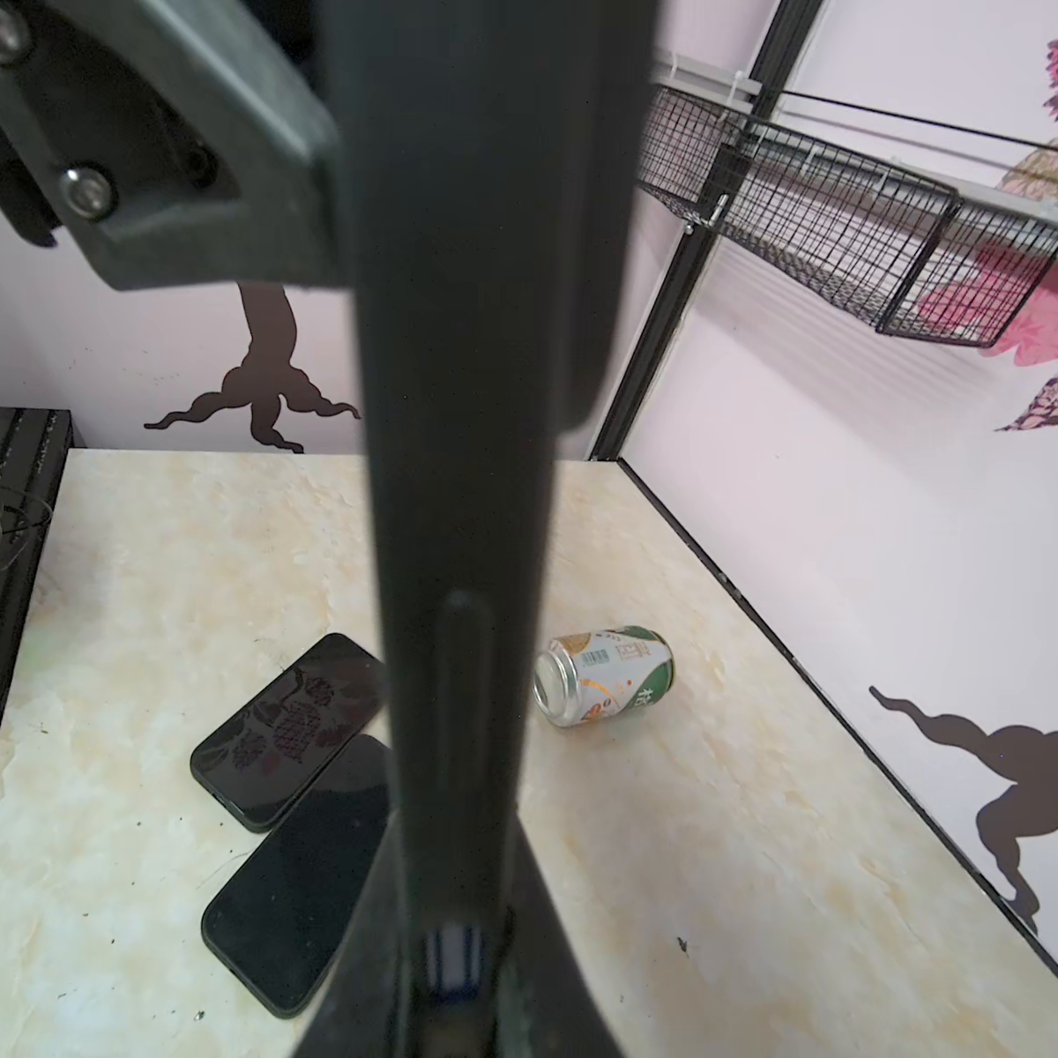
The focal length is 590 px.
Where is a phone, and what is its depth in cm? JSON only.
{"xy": [257, 762], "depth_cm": 40.1}
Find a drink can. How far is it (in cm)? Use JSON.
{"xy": [598, 674], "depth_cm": 47.0}
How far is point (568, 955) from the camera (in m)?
0.065
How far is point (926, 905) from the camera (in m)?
0.456
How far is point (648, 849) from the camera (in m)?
0.434
